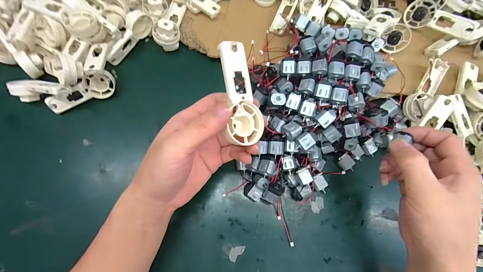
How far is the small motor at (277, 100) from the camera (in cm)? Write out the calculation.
Opposite edges: (268, 100), (286, 100)
Real size ≈ 2.3 cm
Apparent size = 286 − 268 = 18 px
Focal length ≈ 230 px
Depth = focal length × real size / apparent size = 230 × 2.3 / 18 = 29.4 cm
